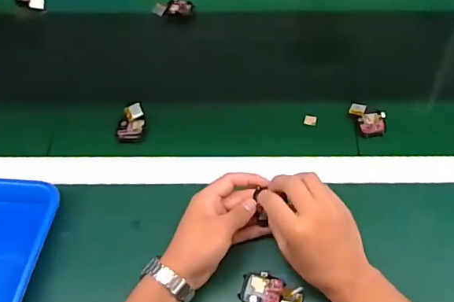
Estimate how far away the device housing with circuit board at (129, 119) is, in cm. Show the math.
Opposite edges: (134, 102), (133, 142)
Physical size ≈ 5.4 cm
Size in the image = √((134 − 133)² + (142 − 102)²) = 40 px
Focal length ≈ 450 px
Depth = focal length × physical size / size in the image = 450 × 5.4 / 40 = 60.8 cm
